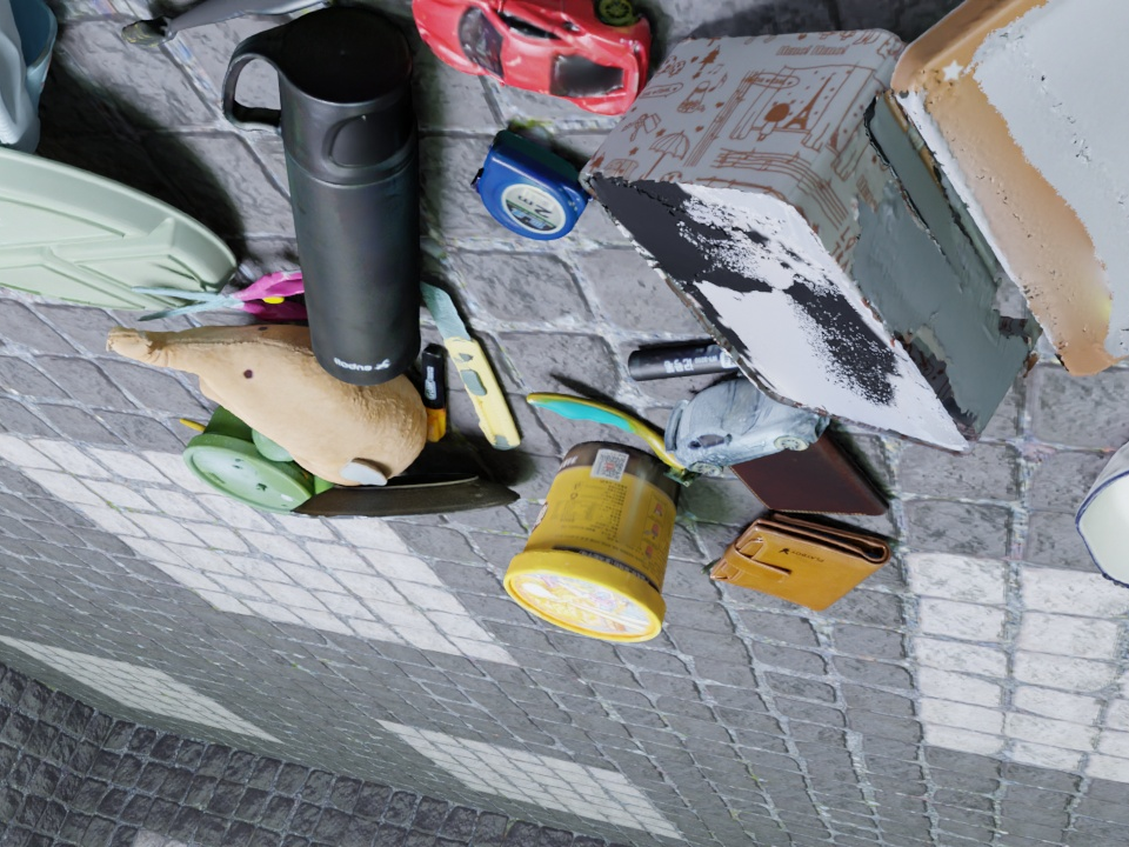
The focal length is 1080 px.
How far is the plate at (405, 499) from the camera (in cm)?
85.4
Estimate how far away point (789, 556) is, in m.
0.83
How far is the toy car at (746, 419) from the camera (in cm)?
65.2
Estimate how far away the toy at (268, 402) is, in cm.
74.2
